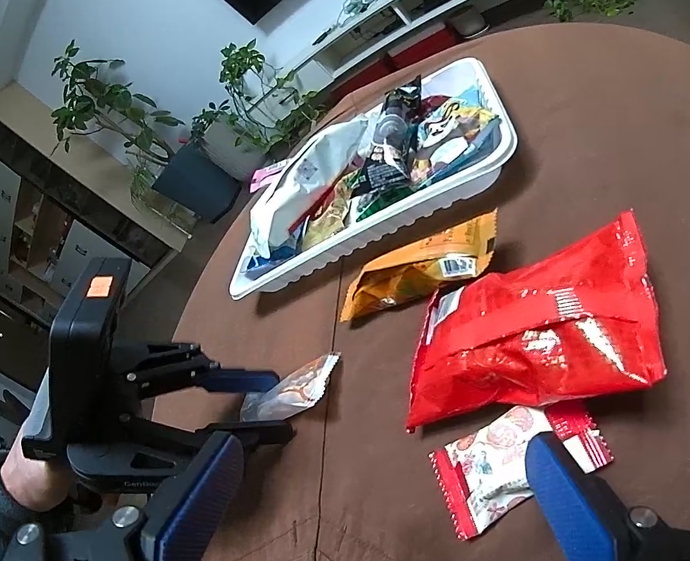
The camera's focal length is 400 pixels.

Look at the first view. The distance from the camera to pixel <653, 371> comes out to 9.6 centimeters.
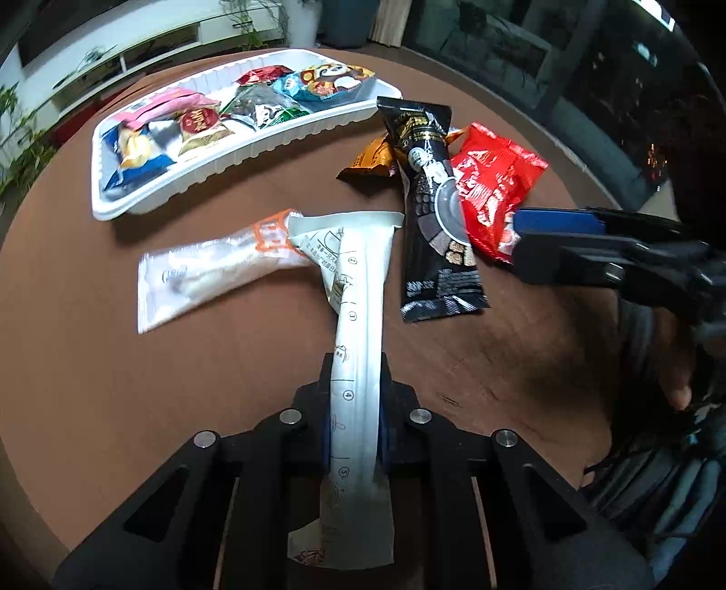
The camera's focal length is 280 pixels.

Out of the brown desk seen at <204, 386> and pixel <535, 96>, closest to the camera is the brown desk seen at <204, 386>.
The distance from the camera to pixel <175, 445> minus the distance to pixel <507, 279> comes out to -7.9 centimeters.
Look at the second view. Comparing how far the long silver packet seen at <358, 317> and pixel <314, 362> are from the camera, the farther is pixel <314, 362>.
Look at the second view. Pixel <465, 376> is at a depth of 14.5 centimeters.
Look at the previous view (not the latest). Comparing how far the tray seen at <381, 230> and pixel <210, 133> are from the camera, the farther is pixel <210, 133>.
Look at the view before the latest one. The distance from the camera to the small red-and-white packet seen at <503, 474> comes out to 13.2 centimeters.
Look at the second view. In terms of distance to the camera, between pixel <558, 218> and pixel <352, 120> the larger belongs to pixel <352, 120>.
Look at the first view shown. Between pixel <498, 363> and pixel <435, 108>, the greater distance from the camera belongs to pixel <435, 108>.
